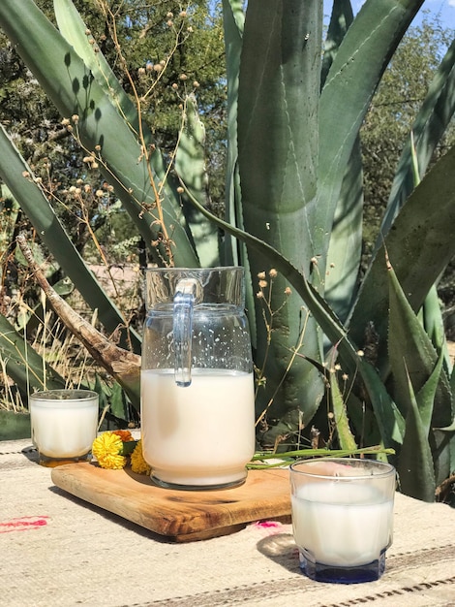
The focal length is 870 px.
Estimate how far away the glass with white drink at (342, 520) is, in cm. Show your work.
Opposite edges: (342, 458), (342, 583)
Physical size ≈ 10.3 cm
Apparent size = 583 - 458 = 125 px
Depth = focal length · physical size / apparent size = 870 · 10.3 / 125 = 71.7 cm
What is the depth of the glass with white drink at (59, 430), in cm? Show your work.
Opposite edges: (63, 389), (63, 461)
Physical size ≈ 9.6 cm
Apparent size = 461 - 389 = 72 px
Depth = focal length · physical size / apparent size = 870 · 9.6 / 72 = 116.0 cm
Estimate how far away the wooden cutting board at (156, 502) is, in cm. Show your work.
Opposite edges: (52, 483), (290, 489)
Physical size ≈ 24.2 cm
Apparent size = √((290 - 52)² + (489 - 483)²) = 238 px
Depth = focal length · physical size / apparent size = 870 · 24.2 / 238 = 88.5 cm
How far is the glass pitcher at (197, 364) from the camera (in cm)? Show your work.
Opposite edges: (197, 269), (197, 488)
Physical size ≈ 23.8 cm
Apparent size = 488 - 269 = 219 px
Depth = focal length · physical size / apparent size = 870 · 23.8 / 219 = 94.5 cm
